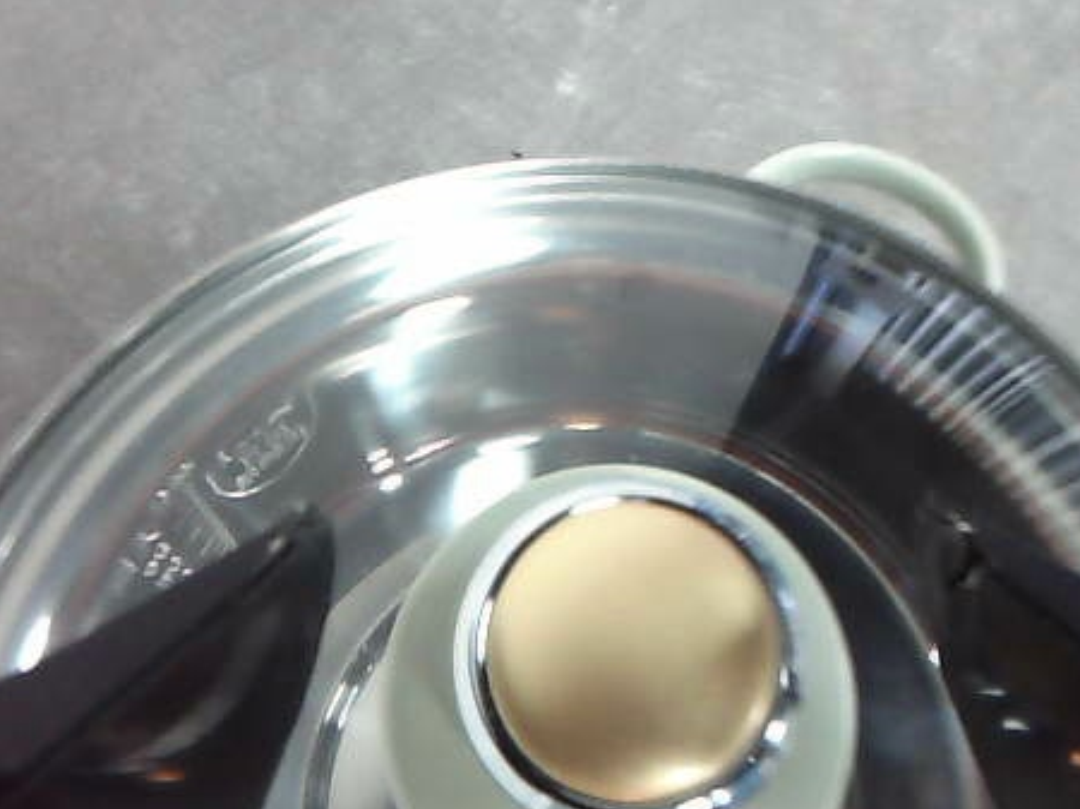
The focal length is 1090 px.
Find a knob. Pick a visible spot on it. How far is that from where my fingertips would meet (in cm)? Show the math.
Where the fingertips would meet: pixel (624, 538), depth: about 13.3 cm
Knob: pixel (632, 649), depth: about 13.9 cm
Forward = object depth - fingertip depth = 13.9 - 13.3 = 0.6 cm
Right of the fingertips: about 0.1 cm
Down from the fingertips: about 1.5 cm
Straight-line distance = sqrt(forward^2 + right^2 + down^2) = sqrt(0.6^2 + 0.1^2 + 1.5^2) = 1.6 cm
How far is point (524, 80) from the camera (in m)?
0.438
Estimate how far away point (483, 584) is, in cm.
14.3
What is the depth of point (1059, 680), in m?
0.099
